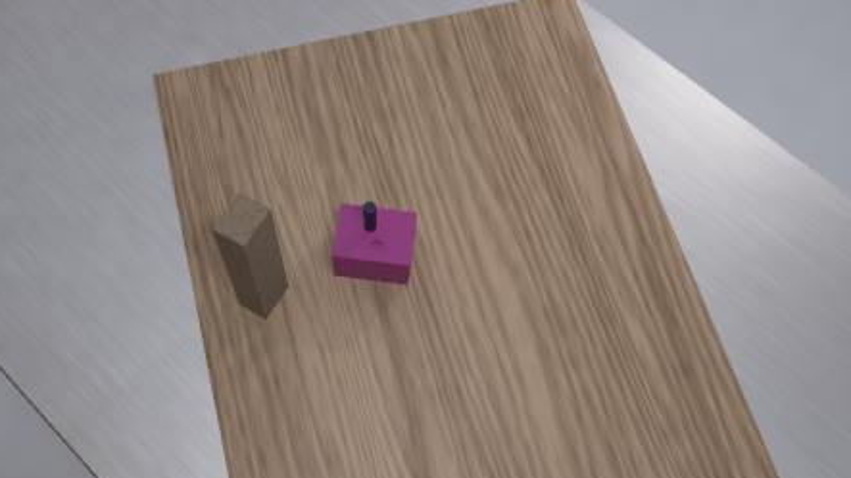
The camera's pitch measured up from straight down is 27 degrees.
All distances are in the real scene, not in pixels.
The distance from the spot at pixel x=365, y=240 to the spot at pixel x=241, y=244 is 13.8 cm.
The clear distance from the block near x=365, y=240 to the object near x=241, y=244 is 3.8 cm.
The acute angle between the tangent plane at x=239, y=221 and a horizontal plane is 0 degrees.
